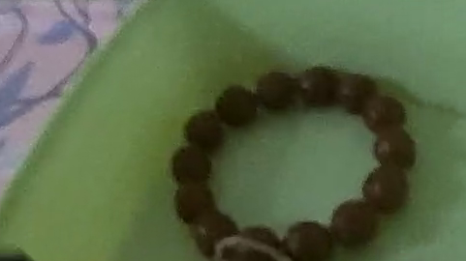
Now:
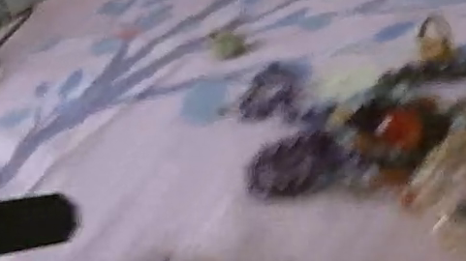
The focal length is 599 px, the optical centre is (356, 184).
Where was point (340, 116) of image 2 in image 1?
out of view
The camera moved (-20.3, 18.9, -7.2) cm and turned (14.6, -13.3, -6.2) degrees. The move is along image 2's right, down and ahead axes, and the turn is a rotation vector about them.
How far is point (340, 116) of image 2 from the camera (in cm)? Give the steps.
Match in image 1: out of view, so can't triangulate
Depth: about 22.4 cm
